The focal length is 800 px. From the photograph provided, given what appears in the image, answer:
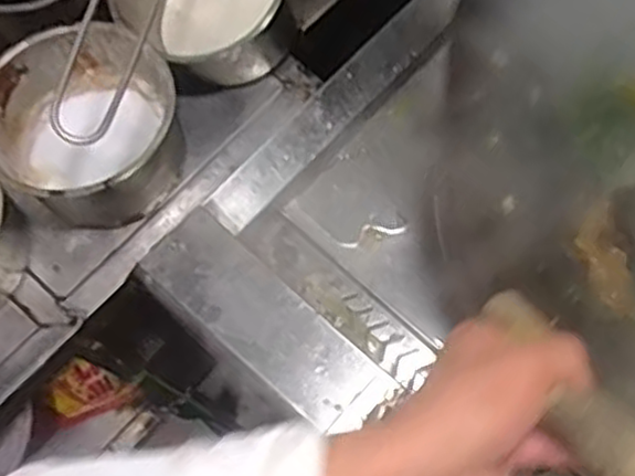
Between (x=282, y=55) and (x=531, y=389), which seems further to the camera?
(x=282, y=55)

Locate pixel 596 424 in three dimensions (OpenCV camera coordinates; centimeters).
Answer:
(13.3, 8.9, 36.8)

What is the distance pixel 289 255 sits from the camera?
0.711 meters

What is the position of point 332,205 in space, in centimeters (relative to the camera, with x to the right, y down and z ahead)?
(1.5, -2.8, 72.0)

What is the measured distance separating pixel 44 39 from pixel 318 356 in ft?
1.099

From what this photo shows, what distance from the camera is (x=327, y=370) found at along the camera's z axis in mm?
640

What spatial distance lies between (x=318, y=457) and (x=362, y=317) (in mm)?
358

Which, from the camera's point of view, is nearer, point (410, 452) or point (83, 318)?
point (410, 452)

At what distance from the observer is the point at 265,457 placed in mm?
340

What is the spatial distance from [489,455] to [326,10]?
49.4cm

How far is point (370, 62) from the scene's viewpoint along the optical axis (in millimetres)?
718

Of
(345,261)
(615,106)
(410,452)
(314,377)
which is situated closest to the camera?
(410,452)

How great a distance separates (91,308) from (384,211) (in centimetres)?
26.2

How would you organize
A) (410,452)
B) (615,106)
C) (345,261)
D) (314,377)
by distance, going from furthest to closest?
(345,261), (314,377), (615,106), (410,452)

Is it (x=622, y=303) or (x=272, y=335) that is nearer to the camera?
(x=622, y=303)

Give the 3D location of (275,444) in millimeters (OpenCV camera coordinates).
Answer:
(-18, 89, 342)

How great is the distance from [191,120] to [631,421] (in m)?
0.465

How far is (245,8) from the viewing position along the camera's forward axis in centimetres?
73.4

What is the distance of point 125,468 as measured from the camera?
0.346 meters

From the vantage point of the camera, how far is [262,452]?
0.341 m

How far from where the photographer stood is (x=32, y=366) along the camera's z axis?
2.197 ft

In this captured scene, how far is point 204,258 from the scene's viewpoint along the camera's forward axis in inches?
26.27

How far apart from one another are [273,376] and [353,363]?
0.214 feet
